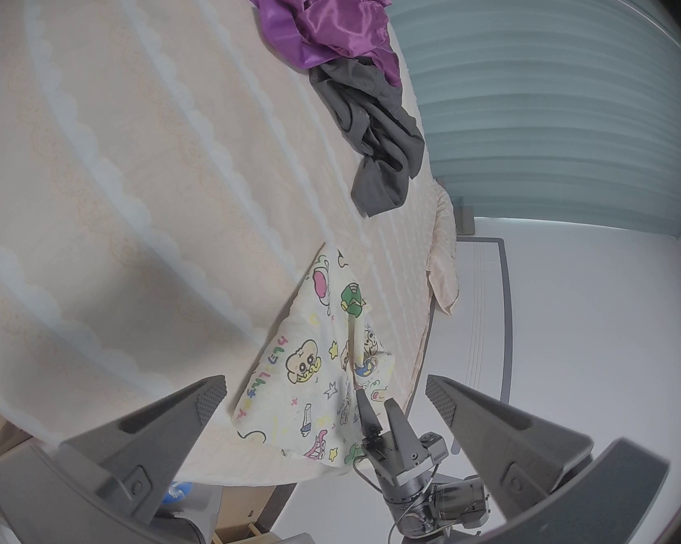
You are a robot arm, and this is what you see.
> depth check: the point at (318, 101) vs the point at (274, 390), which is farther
the point at (318, 101)
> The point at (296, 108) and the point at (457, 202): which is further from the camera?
the point at (457, 202)
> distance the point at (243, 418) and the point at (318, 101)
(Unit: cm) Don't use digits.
thirty-six centimetres
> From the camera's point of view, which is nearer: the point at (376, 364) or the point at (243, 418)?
the point at (243, 418)
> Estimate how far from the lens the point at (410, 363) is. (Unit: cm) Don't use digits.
eighty-three centimetres
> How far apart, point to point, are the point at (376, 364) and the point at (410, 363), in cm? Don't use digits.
sixty centimetres
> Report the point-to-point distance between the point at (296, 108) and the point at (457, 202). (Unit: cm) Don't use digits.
one hundred seventy-eight centimetres
